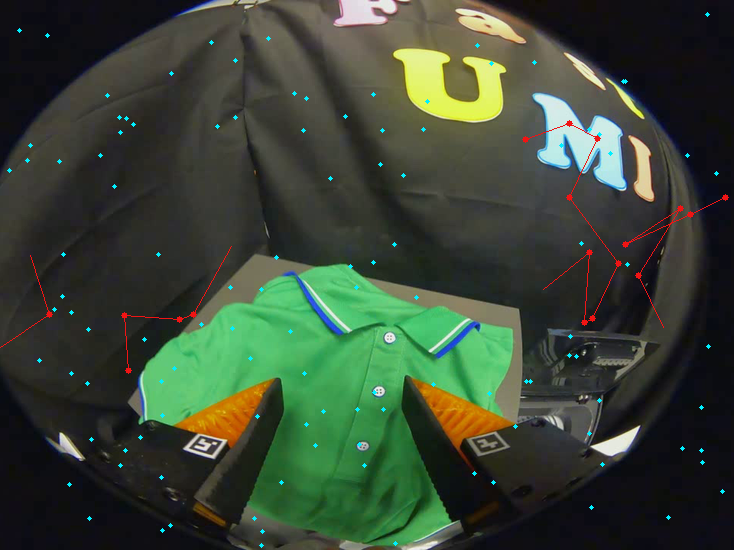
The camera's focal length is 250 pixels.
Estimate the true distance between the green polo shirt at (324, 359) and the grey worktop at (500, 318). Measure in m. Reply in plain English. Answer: That's roughly 0.21 meters.
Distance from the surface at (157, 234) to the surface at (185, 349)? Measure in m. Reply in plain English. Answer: approx 0.54 meters
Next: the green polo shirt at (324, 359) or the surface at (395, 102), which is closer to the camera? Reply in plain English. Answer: The green polo shirt at (324, 359) is nearer the lens.
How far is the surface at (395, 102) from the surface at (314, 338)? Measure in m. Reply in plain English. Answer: Close to 0.73 meters.
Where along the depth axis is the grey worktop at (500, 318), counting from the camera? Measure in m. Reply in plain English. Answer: I'd say 0.27 meters.
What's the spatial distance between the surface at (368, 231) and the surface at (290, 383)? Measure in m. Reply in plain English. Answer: It's about 0.73 meters.
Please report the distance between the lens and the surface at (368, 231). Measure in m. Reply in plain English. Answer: Roughly 0.85 meters from the viewpoint.
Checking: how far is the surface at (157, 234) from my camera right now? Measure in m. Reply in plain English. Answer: It's roughly 0.50 meters from the lens.
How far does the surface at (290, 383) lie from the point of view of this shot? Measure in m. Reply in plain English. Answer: Depth: 0.17 meters.
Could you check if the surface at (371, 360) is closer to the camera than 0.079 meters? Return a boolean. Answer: false
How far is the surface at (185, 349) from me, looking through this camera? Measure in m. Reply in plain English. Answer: Maybe 0.19 meters.
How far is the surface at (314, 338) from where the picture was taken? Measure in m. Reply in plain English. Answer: It's about 0.21 meters away.
